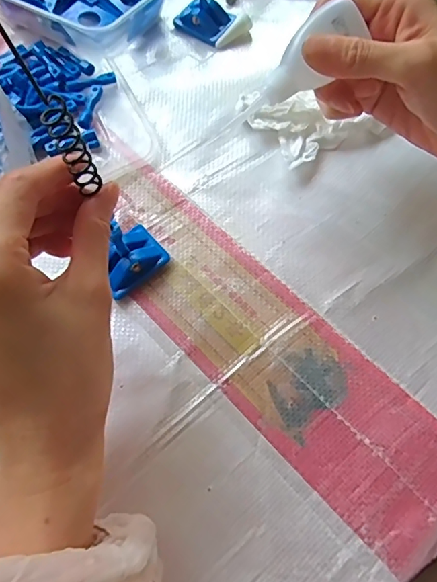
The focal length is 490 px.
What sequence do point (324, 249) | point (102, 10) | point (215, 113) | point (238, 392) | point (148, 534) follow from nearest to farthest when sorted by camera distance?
point (148, 534)
point (238, 392)
point (324, 249)
point (215, 113)
point (102, 10)

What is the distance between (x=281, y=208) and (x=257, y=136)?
6.2cm

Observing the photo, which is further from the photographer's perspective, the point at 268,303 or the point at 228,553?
the point at 268,303

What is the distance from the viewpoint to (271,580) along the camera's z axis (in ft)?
0.788

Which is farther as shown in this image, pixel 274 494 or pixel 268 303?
pixel 268 303

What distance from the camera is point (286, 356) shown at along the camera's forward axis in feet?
0.932

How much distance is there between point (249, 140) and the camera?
0.350m

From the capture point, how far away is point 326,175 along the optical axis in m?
0.337

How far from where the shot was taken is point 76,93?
0.358 m

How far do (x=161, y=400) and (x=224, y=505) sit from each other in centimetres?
6.4

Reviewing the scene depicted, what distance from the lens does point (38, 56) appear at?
14.41 inches

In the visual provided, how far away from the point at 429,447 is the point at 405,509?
0.113 feet

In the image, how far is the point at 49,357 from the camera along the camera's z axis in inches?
7.52

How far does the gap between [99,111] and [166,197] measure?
0.308 feet

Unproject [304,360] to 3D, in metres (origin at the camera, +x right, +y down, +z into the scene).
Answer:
(0.050, 0.040, 0.284)

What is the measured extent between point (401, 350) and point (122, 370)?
0.538ft

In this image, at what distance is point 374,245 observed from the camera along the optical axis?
1.034 ft

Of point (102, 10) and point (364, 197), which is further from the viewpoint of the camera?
point (102, 10)

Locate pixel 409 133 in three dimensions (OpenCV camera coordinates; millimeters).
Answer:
(117, -97, 296)

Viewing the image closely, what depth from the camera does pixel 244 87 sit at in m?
0.361

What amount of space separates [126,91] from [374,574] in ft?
1.151

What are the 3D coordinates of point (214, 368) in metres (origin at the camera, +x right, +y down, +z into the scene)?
(-0.002, 0.045, 0.284)

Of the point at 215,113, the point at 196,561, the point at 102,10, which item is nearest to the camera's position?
the point at 196,561
